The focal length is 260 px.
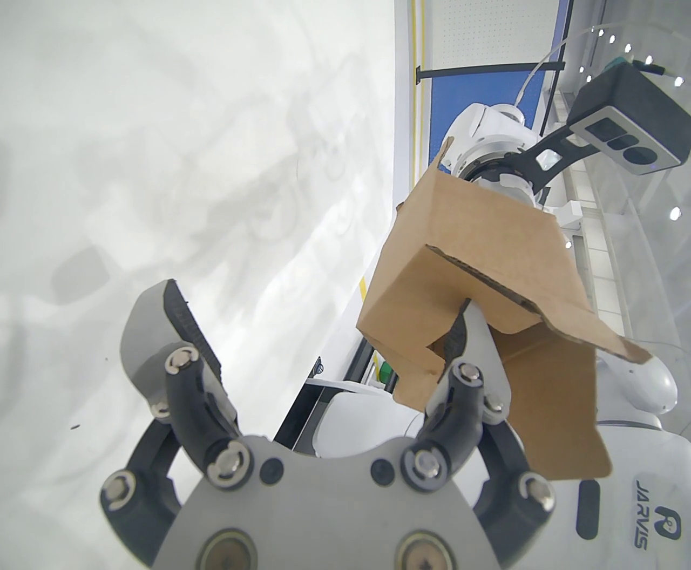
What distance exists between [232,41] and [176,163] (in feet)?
0.329

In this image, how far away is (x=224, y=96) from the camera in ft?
0.596

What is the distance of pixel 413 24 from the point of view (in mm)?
2107

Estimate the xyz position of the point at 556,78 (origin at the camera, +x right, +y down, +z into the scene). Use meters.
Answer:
(1.843, -1.723, 1.902)

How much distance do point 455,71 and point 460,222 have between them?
3.050 m

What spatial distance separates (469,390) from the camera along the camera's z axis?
7.9 centimetres

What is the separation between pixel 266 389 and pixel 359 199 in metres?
0.336

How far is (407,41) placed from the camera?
2.083 m

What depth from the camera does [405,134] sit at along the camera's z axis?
2542 mm

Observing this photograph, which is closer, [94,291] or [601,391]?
[94,291]

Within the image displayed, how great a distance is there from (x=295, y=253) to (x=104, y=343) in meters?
0.205

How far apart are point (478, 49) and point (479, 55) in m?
0.047

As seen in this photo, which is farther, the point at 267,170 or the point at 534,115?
the point at 534,115

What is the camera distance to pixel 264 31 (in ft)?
0.637

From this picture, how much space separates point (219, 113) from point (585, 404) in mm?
273

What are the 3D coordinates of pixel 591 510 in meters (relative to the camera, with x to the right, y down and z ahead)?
(0.311, 0.262, 0.265)

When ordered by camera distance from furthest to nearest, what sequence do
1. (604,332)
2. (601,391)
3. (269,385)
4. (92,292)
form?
(601,391) > (269,385) > (92,292) > (604,332)

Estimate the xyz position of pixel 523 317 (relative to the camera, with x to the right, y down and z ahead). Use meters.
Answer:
(0.086, 0.012, 0.112)

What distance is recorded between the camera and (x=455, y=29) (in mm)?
2064

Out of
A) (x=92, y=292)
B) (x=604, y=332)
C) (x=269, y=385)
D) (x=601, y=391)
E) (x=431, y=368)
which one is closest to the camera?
(x=604, y=332)

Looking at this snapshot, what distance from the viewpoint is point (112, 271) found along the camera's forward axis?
146 mm

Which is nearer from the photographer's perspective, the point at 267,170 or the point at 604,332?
the point at 604,332

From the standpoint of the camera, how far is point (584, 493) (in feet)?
0.929
